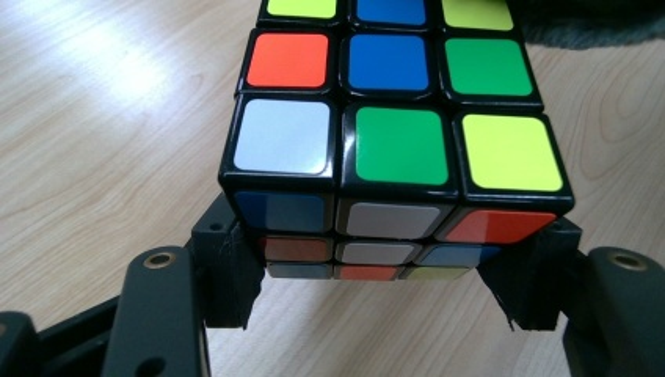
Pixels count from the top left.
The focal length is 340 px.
Looking at this photo, is the point at (39, 175) or the point at (421, 27) farther from where the picture was taken?
Answer: the point at (39, 175)
The point at (49, 214) and the point at (243, 247): which is further from the camera?
Answer: the point at (49, 214)
the point at (247, 25) vs the point at (308, 336), which is further away
Answer: the point at (247, 25)
